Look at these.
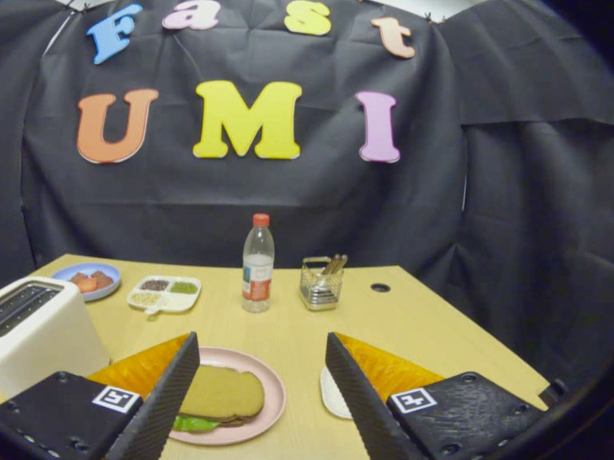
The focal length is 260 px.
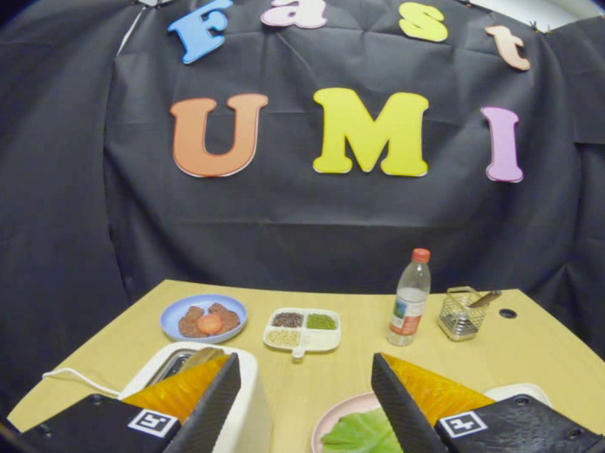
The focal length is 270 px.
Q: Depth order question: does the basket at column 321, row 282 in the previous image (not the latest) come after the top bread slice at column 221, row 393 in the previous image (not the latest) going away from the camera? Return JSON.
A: {"answer": true}
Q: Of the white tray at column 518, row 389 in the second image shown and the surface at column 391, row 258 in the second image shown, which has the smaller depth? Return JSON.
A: {"answer": "white tray at column 518, row 389 in the second image shown"}
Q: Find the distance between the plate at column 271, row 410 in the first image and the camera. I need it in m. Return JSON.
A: {"answer_m": 0.262}
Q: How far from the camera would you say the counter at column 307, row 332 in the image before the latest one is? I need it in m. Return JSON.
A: {"answer_m": 0.484}
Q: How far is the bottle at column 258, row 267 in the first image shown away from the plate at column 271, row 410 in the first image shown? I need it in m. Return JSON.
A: {"answer_m": 0.309}
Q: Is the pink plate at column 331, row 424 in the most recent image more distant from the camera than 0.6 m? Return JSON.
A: {"answer": false}
